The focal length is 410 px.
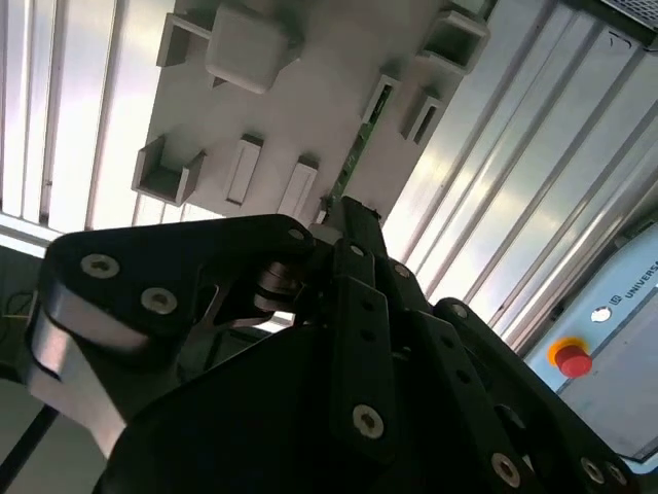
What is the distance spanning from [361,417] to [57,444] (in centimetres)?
154.9

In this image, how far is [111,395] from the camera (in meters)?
0.066

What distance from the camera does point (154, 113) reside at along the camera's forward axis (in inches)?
12.29

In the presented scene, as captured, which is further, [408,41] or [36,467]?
[36,467]

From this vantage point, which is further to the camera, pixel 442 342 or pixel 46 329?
pixel 442 342

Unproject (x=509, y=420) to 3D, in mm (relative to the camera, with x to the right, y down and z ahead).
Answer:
(43, 42, 95)

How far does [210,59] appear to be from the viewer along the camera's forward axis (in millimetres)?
169

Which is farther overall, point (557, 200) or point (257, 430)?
point (557, 200)

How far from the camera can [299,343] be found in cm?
8.6

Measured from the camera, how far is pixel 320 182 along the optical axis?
336 mm

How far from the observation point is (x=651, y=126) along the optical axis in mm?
319

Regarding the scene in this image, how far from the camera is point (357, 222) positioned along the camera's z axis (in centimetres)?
15.2

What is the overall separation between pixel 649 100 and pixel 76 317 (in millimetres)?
396

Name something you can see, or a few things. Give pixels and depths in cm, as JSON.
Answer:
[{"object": "green strip", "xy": [362, 140], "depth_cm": 30.6}]

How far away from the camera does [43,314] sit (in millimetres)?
73

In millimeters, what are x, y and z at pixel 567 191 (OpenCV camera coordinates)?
(205, -45, 346)

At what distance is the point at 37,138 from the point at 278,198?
0.202 metres

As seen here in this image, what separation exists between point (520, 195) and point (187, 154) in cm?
28.1
